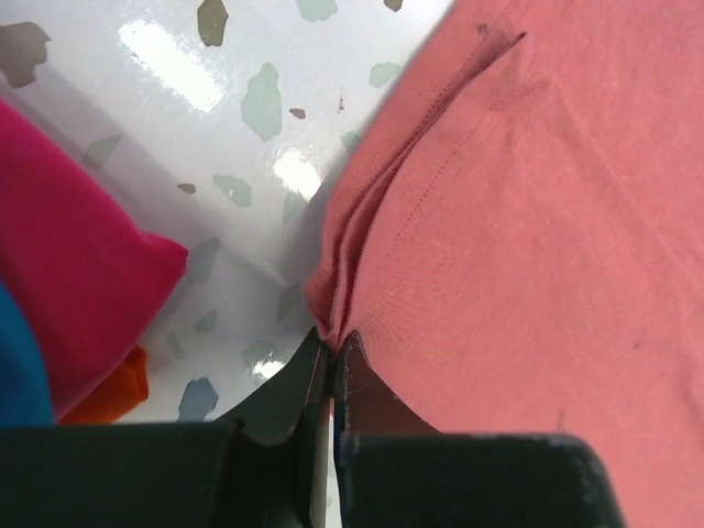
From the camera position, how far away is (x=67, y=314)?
100mm

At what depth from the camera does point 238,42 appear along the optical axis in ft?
0.415

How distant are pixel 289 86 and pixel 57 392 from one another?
106 millimetres

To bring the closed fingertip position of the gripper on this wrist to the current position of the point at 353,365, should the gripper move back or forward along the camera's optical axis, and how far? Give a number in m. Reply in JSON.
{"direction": "back", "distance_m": 0.041}

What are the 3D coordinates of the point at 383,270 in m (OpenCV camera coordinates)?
(0.009, 0.001, 0.155)

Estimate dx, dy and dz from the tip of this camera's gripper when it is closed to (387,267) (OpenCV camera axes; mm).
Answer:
(19, -24, 8)

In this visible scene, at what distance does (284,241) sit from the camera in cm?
14.6

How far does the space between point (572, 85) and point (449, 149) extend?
2.28 inches

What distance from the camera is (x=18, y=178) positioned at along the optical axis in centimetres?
9.1

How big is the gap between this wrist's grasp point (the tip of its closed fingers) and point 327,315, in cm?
0.9

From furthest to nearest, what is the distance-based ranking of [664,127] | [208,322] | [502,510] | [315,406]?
[664,127] → [208,322] → [315,406] → [502,510]

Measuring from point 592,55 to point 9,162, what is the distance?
0.189m

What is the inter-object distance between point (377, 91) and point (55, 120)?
0.096 meters

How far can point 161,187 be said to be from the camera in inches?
5.12

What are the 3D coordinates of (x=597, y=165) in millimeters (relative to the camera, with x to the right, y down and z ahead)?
(97, -41, 173)

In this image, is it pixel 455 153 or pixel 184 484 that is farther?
pixel 455 153

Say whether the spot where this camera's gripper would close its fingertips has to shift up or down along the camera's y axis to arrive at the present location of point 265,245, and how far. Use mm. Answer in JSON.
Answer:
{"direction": "up", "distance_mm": 32}

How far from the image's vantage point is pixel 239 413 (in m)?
0.079

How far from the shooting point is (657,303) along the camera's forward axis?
0.203 m

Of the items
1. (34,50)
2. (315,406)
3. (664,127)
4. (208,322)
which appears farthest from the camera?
(664,127)

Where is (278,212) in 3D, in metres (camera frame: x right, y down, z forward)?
(-0.027, -0.018, 0.143)

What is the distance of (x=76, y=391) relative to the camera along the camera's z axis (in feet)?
0.350

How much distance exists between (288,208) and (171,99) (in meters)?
0.047

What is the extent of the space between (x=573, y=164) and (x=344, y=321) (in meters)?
0.110

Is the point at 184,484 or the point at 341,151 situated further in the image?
the point at 341,151

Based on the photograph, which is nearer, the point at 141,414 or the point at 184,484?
the point at 184,484

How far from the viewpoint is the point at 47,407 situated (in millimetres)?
88
